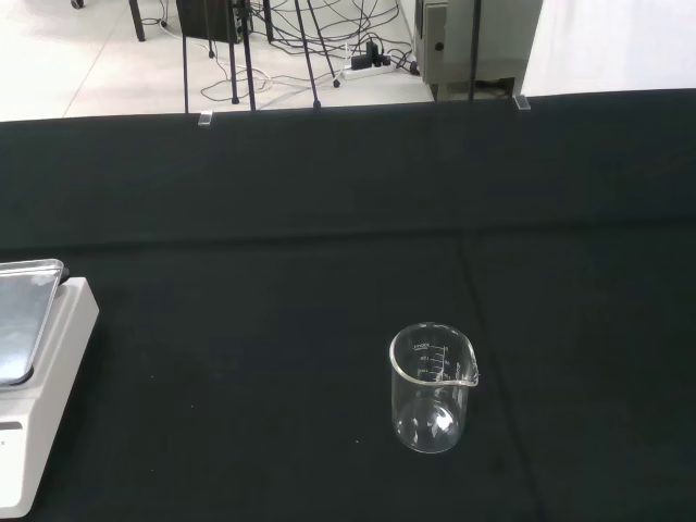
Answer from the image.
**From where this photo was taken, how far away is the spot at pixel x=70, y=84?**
Its depth is about 279.4 centimeters.

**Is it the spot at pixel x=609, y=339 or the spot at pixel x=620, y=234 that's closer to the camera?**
That would be the spot at pixel x=609, y=339.

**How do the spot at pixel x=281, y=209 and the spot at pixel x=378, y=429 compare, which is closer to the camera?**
The spot at pixel x=378, y=429, I think.

